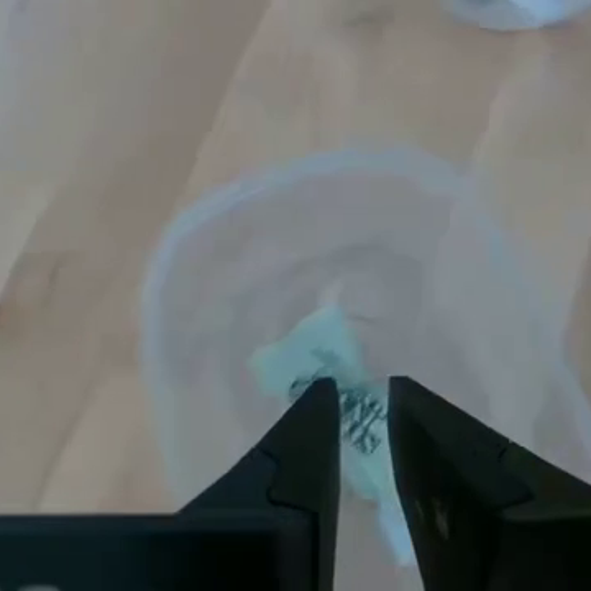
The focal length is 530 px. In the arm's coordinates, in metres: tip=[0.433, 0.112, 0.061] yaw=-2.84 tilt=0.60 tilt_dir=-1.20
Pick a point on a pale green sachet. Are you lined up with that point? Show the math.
Pale green sachet: pixel (314, 361)
Going straight down, the gripper lands at: (351, 407)
Error right in the picture ≈ -0.011 m
Error up in the picture ≈ 0.015 m
Picture right, in the arm's axes = (cos(yaw), sin(yaw)) = (cos(-2.84), sin(-2.84)) = (-0.955, -0.297)
Picture up, in the arm's axes = (-sin(yaw), cos(yaw)) = (0.297, -0.955)
Move = error right · picture right + error up · picture up = -0.011 · (-0.955, -0.297) + 0.015 · (0.297, -0.955) = (0.015, -0.011) m
Goal = tip + move = (0.433, 0.112) + (0.015, -0.011) = (0.448, 0.101) m
Length of the move = √(0.015² + (-0.011)²) = 0.019 m
Lined up (within 0.02 m)? 0.019 < 0.02, so yes
